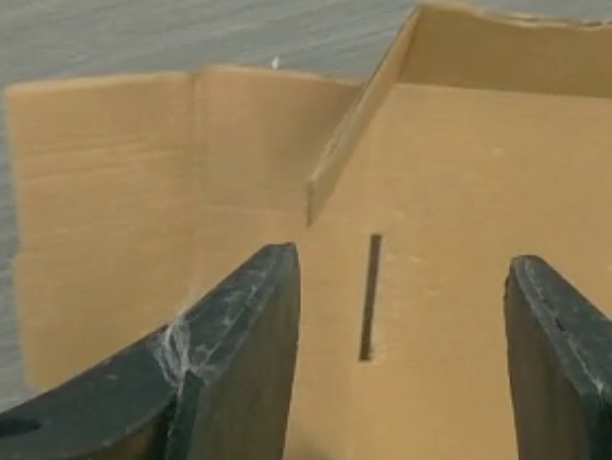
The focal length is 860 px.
how much deeper in the frame is point (149, 11) than point (493, 264)
A: 12.4 centimetres
B: 25.3 centimetres
-> A
Of the two, point (543, 301) and point (582, 415), which is closest to the camera?
A: point (582, 415)
B: point (543, 301)
-> A
Tell me how far into the scene point (147, 443) sits, measured from the camera.
A: 7.2 centimetres
B: 15.1 centimetres
-> A
What's the length of the vector from point (543, 301) to point (170, 413)?
A: 10.1 centimetres
B: 5.5 centimetres
-> B
Where along the depth axis is point (218, 426), counting from the camera?
A: 20.2 centimetres
B: 4.3 centimetres
C: 9.3 centimetres
-> C
Checking: how far is point (582, 415) from point (149, 11)?
A: 66.0 centimetres
B: 109.3 centimetres
C: 39.8 centimetres
-> C
